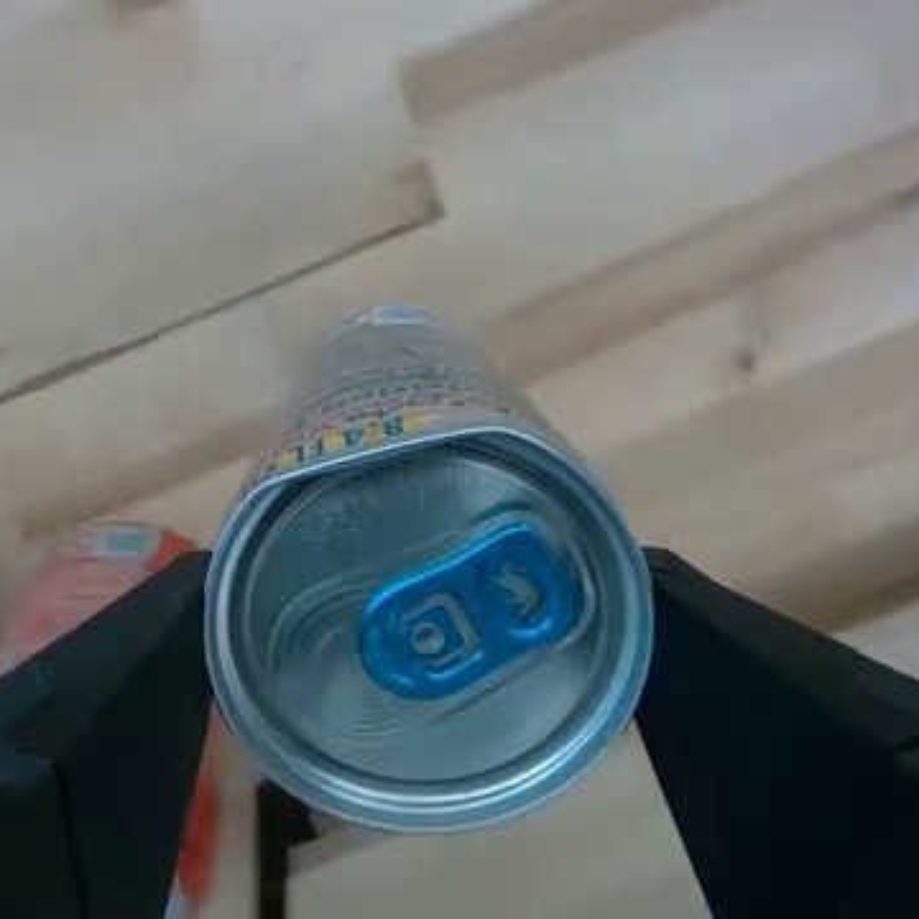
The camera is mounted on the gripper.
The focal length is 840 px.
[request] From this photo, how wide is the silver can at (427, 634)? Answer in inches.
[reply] 2.0 in.
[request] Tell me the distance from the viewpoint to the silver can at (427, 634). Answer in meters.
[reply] 0.096 m.
